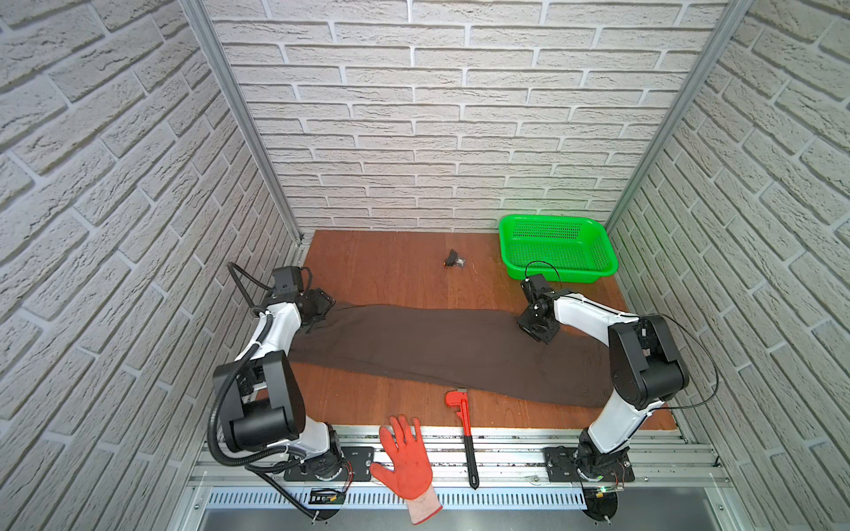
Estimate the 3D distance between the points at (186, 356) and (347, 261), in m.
0.550
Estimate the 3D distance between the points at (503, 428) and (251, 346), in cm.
62.6
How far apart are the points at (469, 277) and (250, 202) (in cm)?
73.5
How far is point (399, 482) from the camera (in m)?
0.722
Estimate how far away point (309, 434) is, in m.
0.563
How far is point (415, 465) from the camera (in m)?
0.751
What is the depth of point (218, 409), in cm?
39.5
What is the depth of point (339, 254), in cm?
118.0
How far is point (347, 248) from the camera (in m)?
1.208
